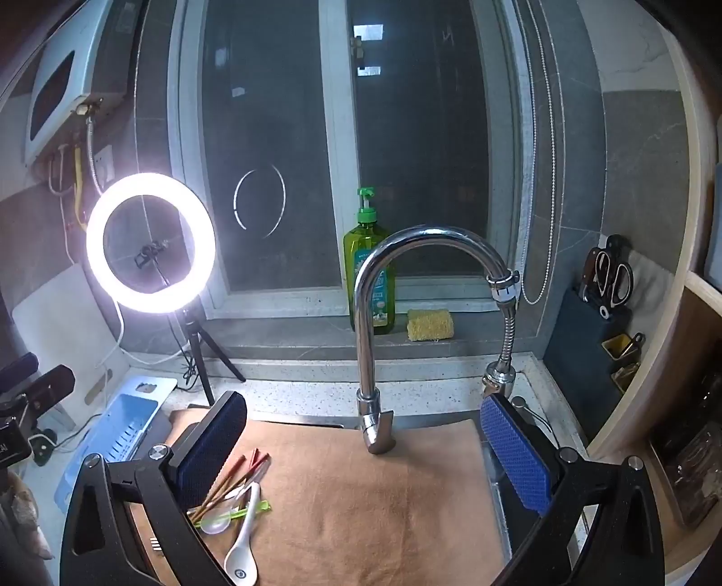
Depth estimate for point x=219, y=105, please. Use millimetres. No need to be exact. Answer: Looks like 427 millimeters.
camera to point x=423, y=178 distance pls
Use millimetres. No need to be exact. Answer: 523 millimeters from the camera.
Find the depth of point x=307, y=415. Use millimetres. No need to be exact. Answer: Depth: 497 millimeters.
